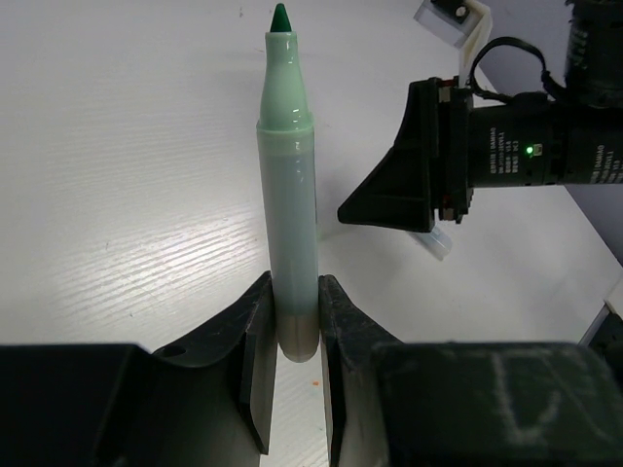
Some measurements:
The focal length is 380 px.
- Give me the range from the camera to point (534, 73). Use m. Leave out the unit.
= 0.662
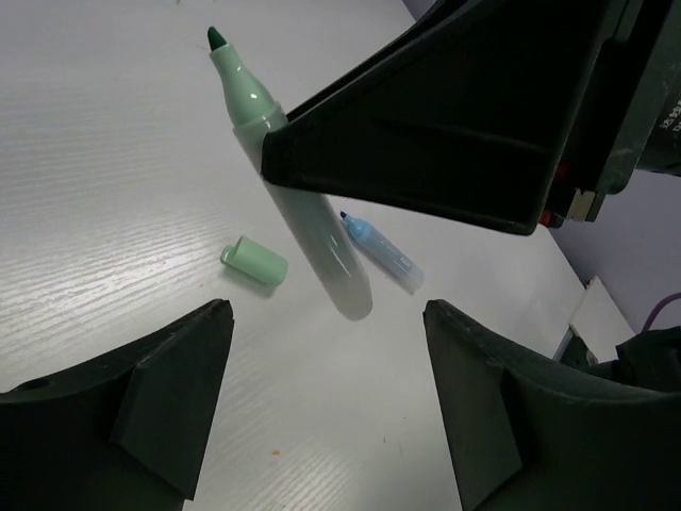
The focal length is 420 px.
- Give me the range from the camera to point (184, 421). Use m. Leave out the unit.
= 0.105
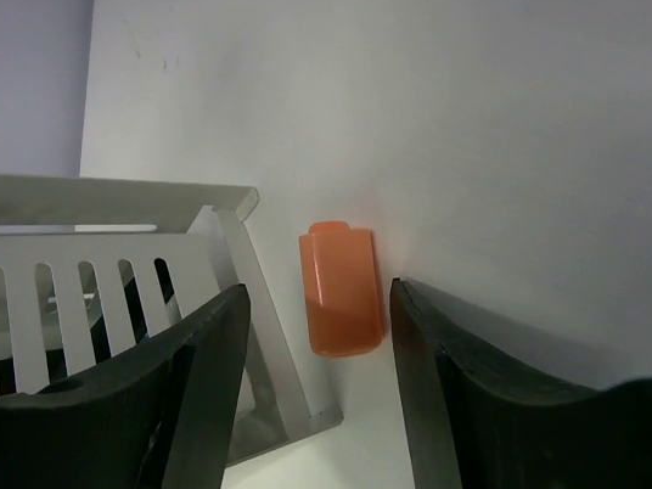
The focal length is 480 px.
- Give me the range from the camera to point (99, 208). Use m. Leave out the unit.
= 0.178
